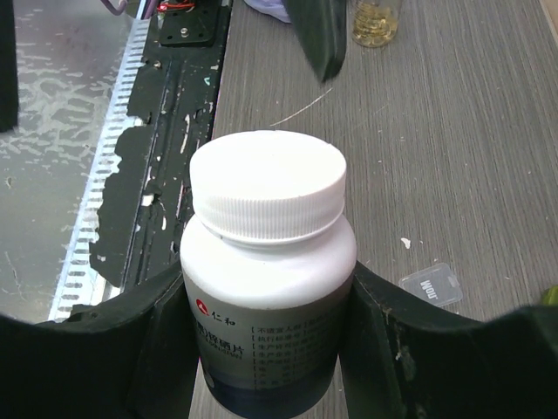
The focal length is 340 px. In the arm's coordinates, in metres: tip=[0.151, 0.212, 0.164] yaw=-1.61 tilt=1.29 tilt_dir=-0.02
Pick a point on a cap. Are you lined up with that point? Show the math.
Cap: at (268, 187)
Where the gripper would land if it went straight down: (269, 254)
Gap right in the image ≈ 0.006 m
Gap up in the image ≈ -0.007 m (as if seen from straight overhead; perspective puts the point's pixel above the landing spot)
Image right, in the arm's axes = (cos(yaw), sin(yaw)) = (cos(-1.61), sin(-1.61)) = (-0.039, -0.999)
Image up, in the arm's axes = (-sin(yaw), cos(yaw)) = (0.999, -0.039)
Move = gap right · image right + gap up · image up = 0.006 · (-0.039, -0.999) + (-0.007) · (0.999, -0.039) = (-0.007, -0.006) m
New position = tip + move = (0.151, 0.212) + (-0.007, -0.006) = (0.144, 0.206) m
Distance to move = √((-0.007)² + (-0.006)²) = 0.009 m
Lined up (within 0.02 m)? 0.009 < 0.02, so yes
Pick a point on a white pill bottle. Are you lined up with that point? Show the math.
White pill bottle: at (268, 244)
Where the gripper would land if it went straight down: (269, 254)
Gap right in the image ≈ 0.006 m
Gap up in the image ≈ -0.019 m (as if seen from straight overhead; perspective puts the point's pixel above the landing spot)
Image right, in the arm's axes = (cos(yaw), sin(yaw)) = (cos(-1.61), sin(-1.61)) = (-0.039, -0.999)
Image up, in the arm's axes = (-sin(yaw), cos(yaw)) = (0.999, -0.039)
Move = gap right · image right + gap up · image up = 0.006 · (-0.039, -0.999) + (-0.019) · (0.999, -0.039) = (-0.019, -0.005) m
New position = tip + move = (0.151, 0.212) + (-0.019, -0.005) = (0.132, 0.207) m
Distance to move = √((-0.019)² + (-0.005)²) = 0.01965 m
Lined up (within 0.02 m)? 0.01965 < 0.02, so yes
